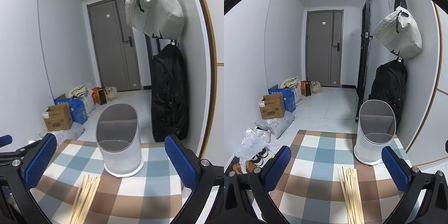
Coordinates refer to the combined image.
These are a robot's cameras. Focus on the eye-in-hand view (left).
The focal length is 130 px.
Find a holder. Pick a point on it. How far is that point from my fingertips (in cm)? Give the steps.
Where the fingertips would meet: pixel (112, 132), depth ≈ 12.9 cm
Holder: pixel (120, 152), depth ≈ 26.8 cm
Ahead = object depth − fingertip depth = 26.8 − 12.9 = 13.9 cm
Right of the fingertips ≈ 1.9 cm
Down from the fingertips ≈ 8.8 cm
Straight-line distance = √(ahead² + right² + down²) = √(13.9² + 1.9² + 8.8²) = 16.6 cm
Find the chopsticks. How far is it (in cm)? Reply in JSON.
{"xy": [85, 197], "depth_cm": 24.5}
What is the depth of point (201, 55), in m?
0.286
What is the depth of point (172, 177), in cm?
25.4
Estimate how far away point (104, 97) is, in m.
2.123
